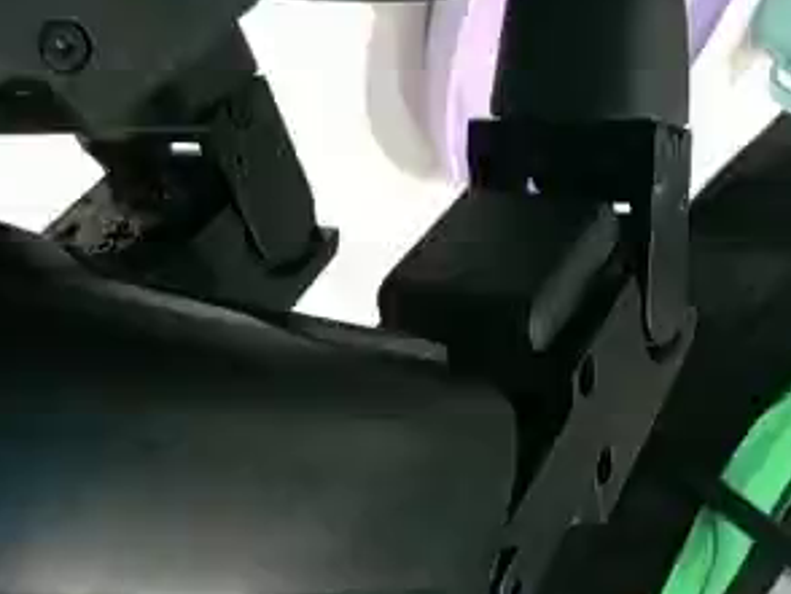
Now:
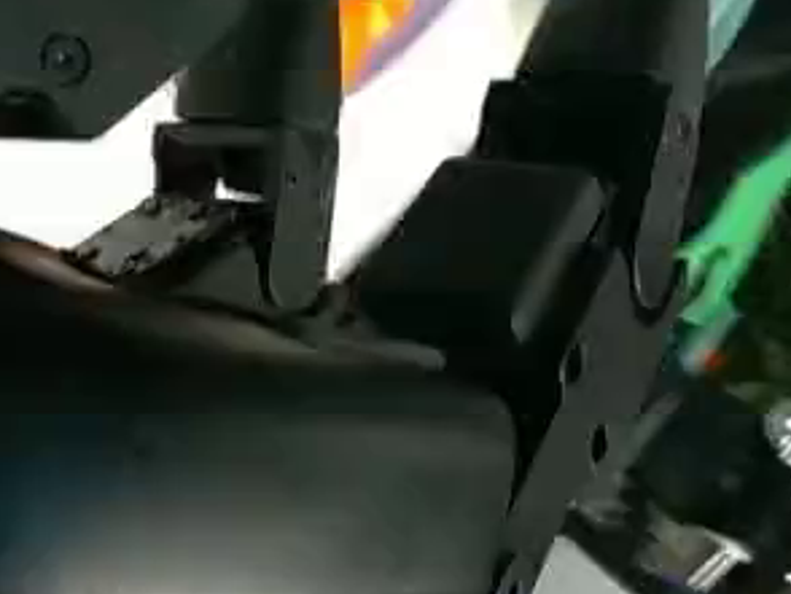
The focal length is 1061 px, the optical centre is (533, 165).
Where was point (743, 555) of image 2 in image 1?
out of view
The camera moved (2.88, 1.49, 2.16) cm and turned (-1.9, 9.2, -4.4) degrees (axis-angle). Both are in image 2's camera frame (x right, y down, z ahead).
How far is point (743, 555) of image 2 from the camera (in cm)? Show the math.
Match in image 1: out of view, so can't triangulate
Estimated depth ≈ 484.0 cm
